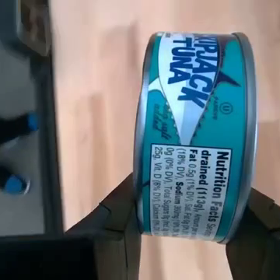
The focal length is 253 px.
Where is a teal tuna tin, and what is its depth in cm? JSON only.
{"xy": [194, 133], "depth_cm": 7.0}
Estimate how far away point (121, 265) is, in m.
0.060
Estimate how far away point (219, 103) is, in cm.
7.1
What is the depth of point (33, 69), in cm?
26.3
